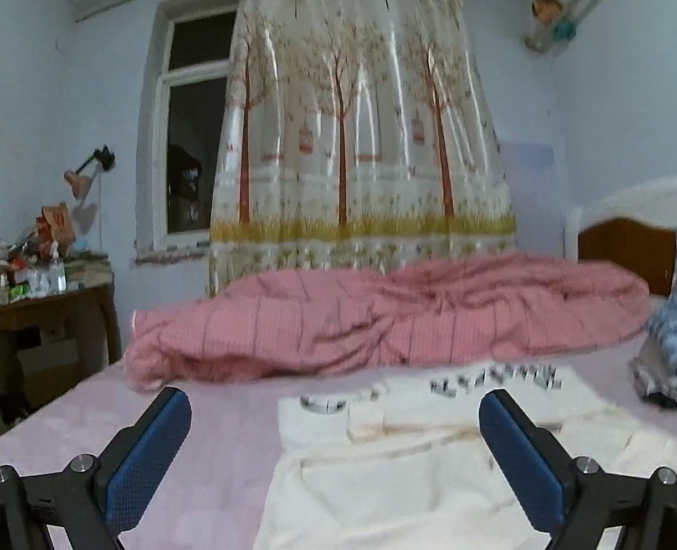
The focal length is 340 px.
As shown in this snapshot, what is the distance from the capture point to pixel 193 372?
0.742 meters

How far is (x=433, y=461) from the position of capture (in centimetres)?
41.1

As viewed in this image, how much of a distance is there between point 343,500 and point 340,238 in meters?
1.173

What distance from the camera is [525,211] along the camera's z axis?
150.1 cm

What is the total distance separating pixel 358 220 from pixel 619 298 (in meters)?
1.046

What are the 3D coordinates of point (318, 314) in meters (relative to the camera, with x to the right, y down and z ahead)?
(-0.048, 0.097, 0.835)

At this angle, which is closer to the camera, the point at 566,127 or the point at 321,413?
the point at 321,413

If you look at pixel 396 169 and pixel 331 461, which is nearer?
pixel 331 461

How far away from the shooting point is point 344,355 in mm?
803

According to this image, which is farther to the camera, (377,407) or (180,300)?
(180,300)

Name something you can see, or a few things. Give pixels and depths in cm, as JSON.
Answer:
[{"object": "pink sheet", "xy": [205, 494], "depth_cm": 34.5}, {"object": "pink quilt", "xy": [379, 320], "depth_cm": 89.9}, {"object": "cream garment", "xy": [390, 520], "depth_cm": 29.9}]

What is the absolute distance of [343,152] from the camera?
4.731ft

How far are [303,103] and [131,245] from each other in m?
1.046

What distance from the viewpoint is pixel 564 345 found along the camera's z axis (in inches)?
29.42

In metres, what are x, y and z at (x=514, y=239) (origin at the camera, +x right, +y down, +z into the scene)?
(0.799, -0.167, 1.392)

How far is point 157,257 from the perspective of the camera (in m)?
1.424

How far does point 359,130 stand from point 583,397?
1278mm

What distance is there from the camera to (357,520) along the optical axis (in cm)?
30.4
